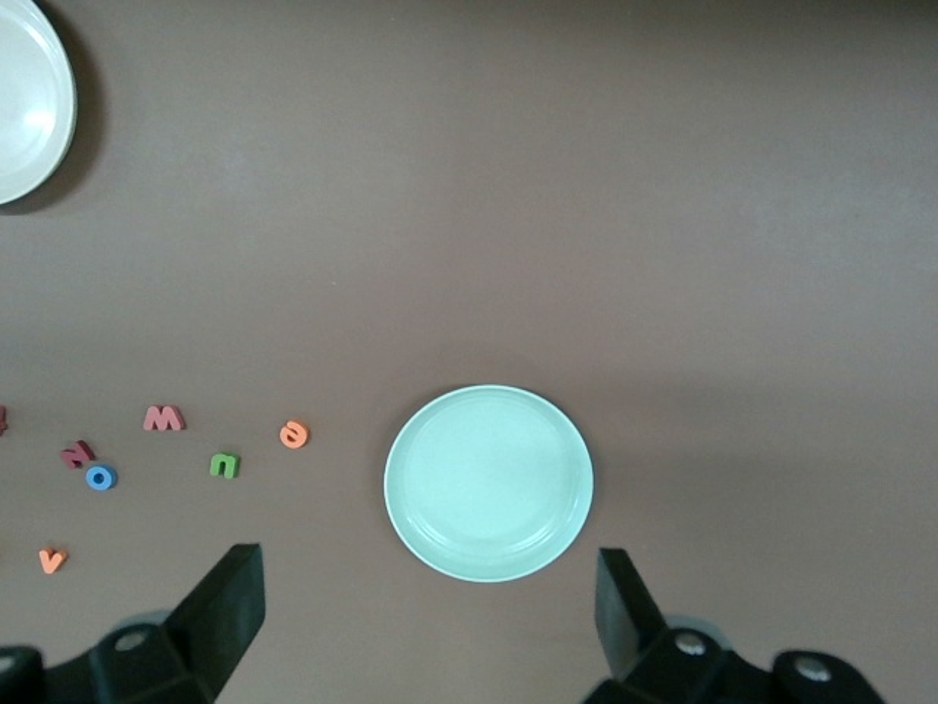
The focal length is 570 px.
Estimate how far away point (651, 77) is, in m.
0.50
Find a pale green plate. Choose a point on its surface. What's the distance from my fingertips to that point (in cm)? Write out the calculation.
Where the fingertips would meet: pixel (435, 560), depth ≈ 16.4 cm
Pale green plate: pixel (490, 470), depth ≈ 55.6 cm
Forward = object depth - fingertip depth = 55.6 - 16.4 = 39.2 cm
Right of the fingertips ≈ 2.8 cm
Down from the fingertips ≈ 5.4 cm
Distance = sqrt(forward^2 + right^2 + down^2) = sqrt(39.2^2 + 2.8^2 + 5.4^2) = 39.7 cm
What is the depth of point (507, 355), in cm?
54.3
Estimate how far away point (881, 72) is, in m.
0.50
